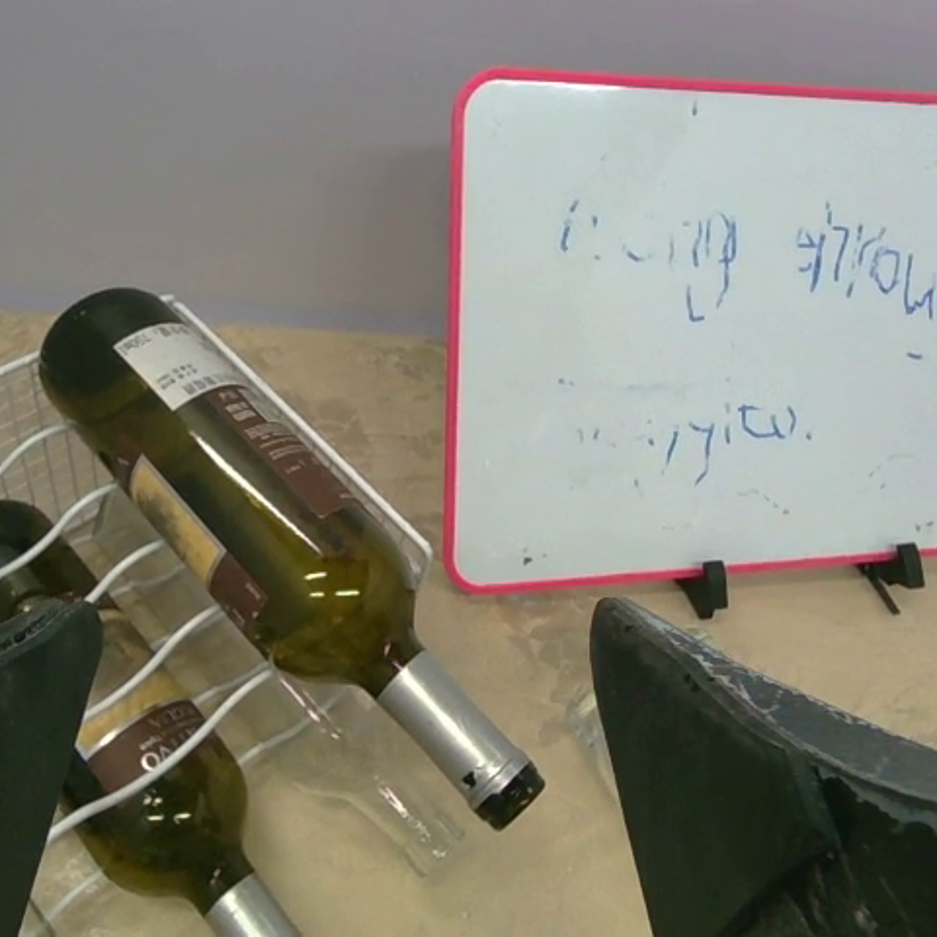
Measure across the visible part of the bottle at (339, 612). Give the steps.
Physical size ≈ 28.9 cm
Edges: (78, 302), (514, 819)
Apparent size = √((514 − 78)² + (819 − 302)²) = 676 px
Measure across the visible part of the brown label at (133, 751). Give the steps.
Physical size ≈ 5.2 cm
Edges: (96, 777), (196, 709)
Apparent size = √((196 − 96)² + (777 − 709)²) = 121 px
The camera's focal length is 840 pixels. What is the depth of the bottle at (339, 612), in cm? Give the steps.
Depth = focal length × physical size / apparent size = 840 × 28.9 / 676 = 35.9 cm
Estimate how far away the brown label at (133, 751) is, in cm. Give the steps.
Depth = focal length × physical size / apparent size = 840 × 5.2 / 121 = 36.1 cm
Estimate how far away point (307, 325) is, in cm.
66.7
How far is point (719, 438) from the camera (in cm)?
52.7
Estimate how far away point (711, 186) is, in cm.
48.7
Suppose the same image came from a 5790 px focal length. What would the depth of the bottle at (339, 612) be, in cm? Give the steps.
Depth = focal length × physical size / apparent size = 5790 × 28.9 / 676 = 247.5 cm
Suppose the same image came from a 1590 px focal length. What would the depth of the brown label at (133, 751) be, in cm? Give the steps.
Depth = focal length × physical size / apparent size = 1590 × 5.2 / 121 = 68.3 cm
